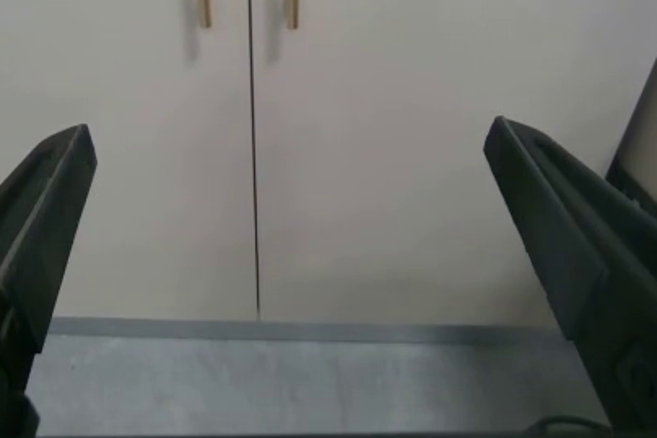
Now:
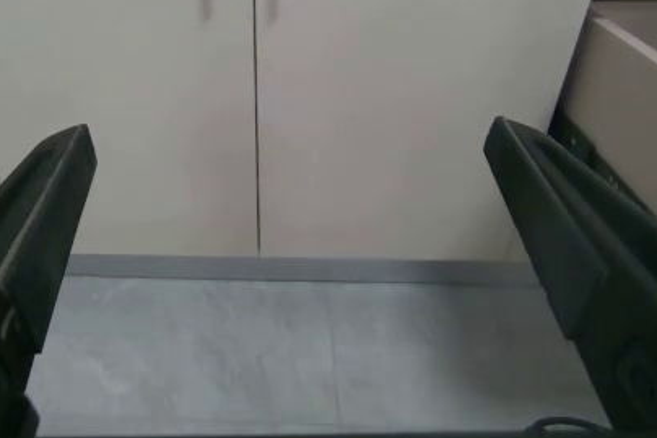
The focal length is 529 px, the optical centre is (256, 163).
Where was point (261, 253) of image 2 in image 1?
[260, 316]
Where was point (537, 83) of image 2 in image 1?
[592, 133]
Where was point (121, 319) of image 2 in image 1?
[102, 388]
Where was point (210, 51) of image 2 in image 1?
[198, 97]
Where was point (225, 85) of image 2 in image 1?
[216, 135]
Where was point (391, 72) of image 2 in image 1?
[416, 121]
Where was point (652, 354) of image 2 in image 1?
on the gripper
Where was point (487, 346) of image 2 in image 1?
[520, 421]
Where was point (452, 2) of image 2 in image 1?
[495, 40]
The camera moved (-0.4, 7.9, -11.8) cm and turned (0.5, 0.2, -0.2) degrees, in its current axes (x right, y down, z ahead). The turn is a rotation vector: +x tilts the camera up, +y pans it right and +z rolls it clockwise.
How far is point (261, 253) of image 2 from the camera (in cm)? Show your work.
Match in image 1: (260, 316)
Lens distortion: small
Corrected for the turn = (260, 316) rotated by (-0.5, -0.2, 0.2) degrees = (258, 321)
Shift in y = 321 − 253 = 68 px
Pixels from centre = 321 − 163 = 158 px
Depth = (focal length × move down − pixels from centre × move ahead) / shift = (529 × 7.9 − 158 × (-11.8)) / 68 = (4179.1 − (-1864.4)) / 68 = 6043.5 / 68 = 88.9 cm
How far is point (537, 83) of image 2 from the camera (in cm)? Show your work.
Match in image 1: (592, 133)
Lens distortion: small
Corrected for the turn = (592, 133) rotated by (-0.5, -0.2, 0.2) degrees = (589, 139)
Shift in y = 139 − 83 = 56 px
Pixels from centre = 139 − 163 = -24 px
Depth = (focal length × move down − pixels from centre × move ahead) / shift = (529 × 7.9 − (-24) × (-11.8)) / 56 = (4179.1 − 283.2) / 56 = 3895.9 / 56 = 69.6 cm
